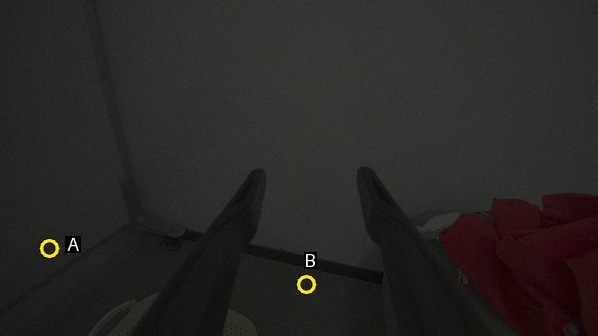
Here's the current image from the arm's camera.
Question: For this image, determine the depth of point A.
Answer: Point A is at a depth of 55.6 cm.

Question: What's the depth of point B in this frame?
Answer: The image puts point B at a depth of 68.2 cm.

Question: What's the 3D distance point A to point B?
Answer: Taking depth into account, point A and point B are 68.9 cm apart.

